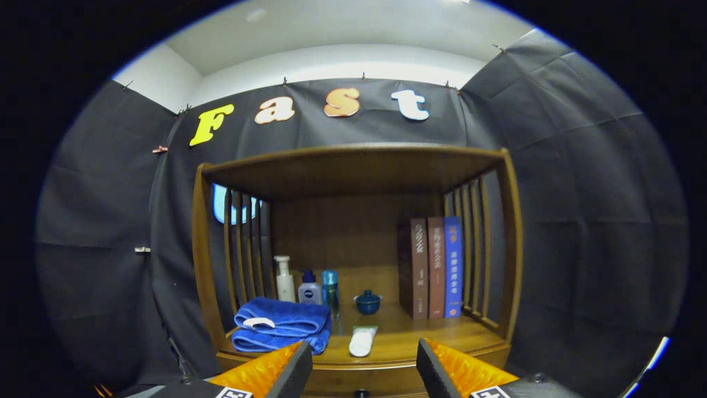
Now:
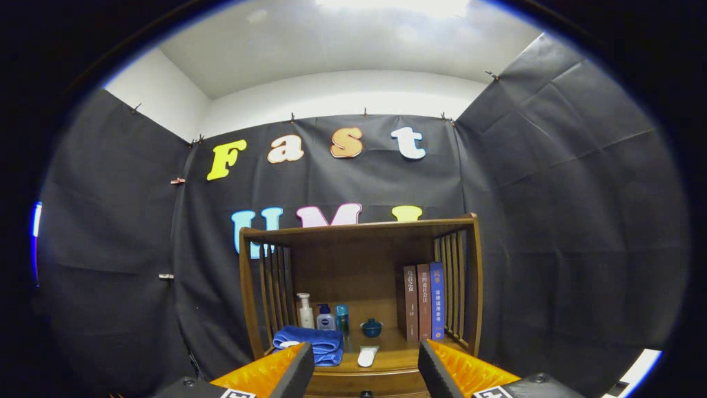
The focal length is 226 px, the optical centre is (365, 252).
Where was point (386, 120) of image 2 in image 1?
[386, 83]
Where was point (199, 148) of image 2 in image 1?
[185, 117]
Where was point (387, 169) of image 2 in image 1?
[387, 129]
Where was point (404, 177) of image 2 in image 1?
[405, 137]
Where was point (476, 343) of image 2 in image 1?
[510, 321]
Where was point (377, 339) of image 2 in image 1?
[375, 317]
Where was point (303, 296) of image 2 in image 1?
[281, 259]
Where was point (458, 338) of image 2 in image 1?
[480, 316]
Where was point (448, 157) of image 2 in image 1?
[453, 122]
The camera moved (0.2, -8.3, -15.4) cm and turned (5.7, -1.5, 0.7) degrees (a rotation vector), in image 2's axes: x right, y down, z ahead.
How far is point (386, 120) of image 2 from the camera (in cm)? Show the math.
Same point in image 1: (386, 83)
Lens distortion: too large to triangulate
Depth ≈ 129.8 cm
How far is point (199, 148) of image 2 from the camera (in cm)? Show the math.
Same point in image 1: (185, 117)
Lens distortion: too large to triangulate
Depth ≈ 118.0 cm
